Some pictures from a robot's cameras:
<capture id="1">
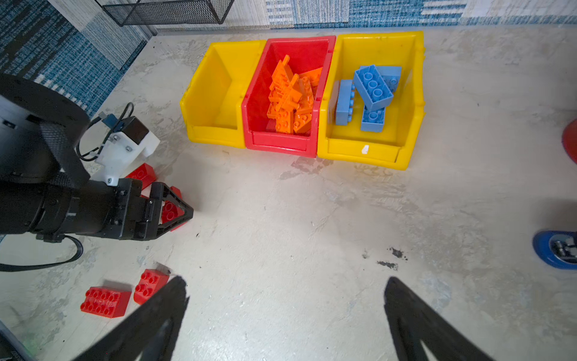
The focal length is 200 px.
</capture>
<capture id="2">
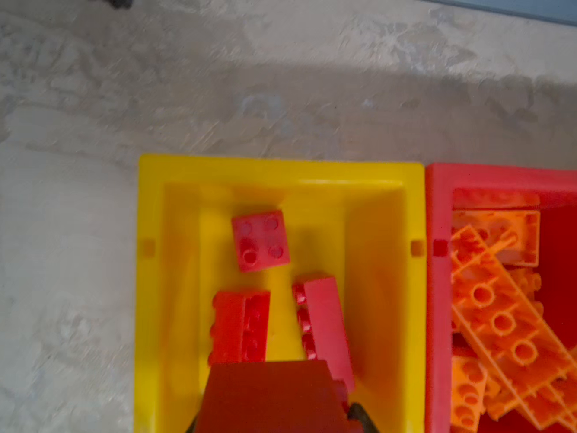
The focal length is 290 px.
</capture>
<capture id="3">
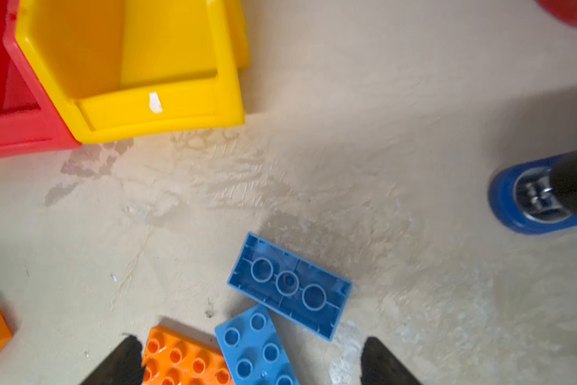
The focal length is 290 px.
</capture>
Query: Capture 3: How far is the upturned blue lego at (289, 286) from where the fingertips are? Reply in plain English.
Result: From the end effector fingertips to the upturned blue lego at (289, 286) it is 8.0 centimeters.
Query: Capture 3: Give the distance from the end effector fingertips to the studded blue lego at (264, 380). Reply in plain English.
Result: From the end effector fingertips to the studded blue lego at (264, 380) it is 7.8 centimeters.
